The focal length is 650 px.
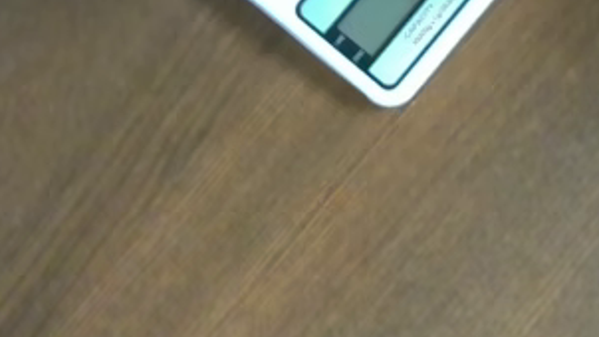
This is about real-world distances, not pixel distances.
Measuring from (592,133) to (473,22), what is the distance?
73mm

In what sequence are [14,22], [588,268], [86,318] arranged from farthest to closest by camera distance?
[14,22], [86,318], [588,268]

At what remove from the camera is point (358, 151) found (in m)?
0.293

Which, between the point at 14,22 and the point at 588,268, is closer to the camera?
the point at 588,268

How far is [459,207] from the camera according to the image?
0.283 m

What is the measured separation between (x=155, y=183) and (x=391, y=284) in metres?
0.119

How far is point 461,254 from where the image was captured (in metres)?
0.280

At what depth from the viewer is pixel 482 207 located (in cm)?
28.1

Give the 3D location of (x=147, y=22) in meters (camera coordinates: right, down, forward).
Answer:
(-0.071, -0.069, 0.318)

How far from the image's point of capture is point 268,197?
0.298 m

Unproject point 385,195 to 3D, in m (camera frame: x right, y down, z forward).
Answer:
(0.040, 0.012, 0.289)

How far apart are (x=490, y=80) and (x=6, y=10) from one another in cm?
23.5

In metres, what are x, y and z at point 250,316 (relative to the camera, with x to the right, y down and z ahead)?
(-0.021, 0.067, 0.293)

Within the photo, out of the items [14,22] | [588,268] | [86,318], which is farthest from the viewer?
[14,22]

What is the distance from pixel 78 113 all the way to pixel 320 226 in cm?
12.8

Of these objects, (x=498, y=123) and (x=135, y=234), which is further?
(x=135, y=234)

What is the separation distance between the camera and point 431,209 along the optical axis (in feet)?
0.934

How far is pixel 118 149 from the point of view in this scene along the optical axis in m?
0.313

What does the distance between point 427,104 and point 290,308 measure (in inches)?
4.38

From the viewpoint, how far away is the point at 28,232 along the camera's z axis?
1.037 feet

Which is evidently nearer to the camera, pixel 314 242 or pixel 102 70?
pixel 314 242

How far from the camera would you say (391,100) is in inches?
11.00

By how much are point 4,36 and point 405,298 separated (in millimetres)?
230
